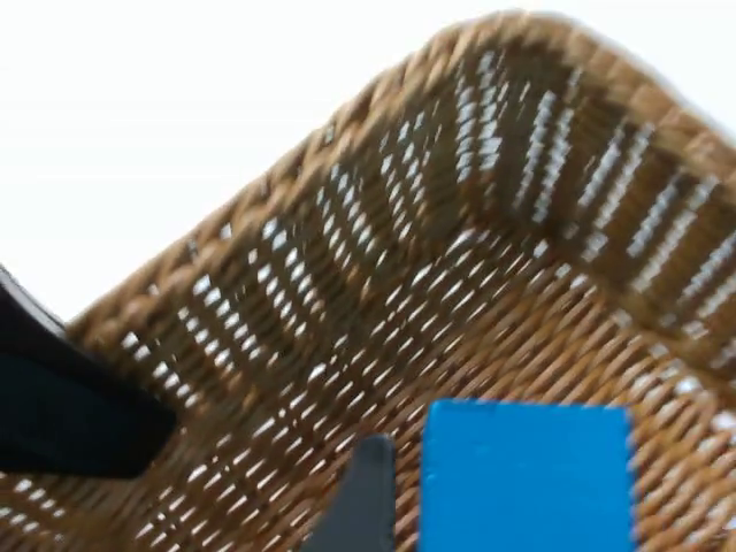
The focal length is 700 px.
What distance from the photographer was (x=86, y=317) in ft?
0.571

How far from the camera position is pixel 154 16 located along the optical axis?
1.555 feet

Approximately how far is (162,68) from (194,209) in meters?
0.113

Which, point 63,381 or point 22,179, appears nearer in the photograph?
point 63,381

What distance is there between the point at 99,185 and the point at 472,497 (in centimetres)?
34.6

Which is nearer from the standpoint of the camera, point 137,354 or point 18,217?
point 137,354

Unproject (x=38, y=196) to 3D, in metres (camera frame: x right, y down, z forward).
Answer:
(-0.191, -0.058, 0.413)

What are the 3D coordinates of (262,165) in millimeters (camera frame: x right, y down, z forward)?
(-62, -78, 416)

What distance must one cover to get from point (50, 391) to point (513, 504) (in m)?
0.104

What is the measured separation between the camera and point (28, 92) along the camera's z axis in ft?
1.472

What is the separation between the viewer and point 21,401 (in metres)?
0.156

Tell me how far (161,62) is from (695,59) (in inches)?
13.20

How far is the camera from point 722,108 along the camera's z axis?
41.9 centimetres

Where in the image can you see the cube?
(527, 474)

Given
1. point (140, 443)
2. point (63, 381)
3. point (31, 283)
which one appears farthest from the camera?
point (31, 283)

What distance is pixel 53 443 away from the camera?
0.532 ft

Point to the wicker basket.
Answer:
[380,288]

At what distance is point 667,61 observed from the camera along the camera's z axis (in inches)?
17.20

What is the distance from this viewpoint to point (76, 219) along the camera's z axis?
404 mm
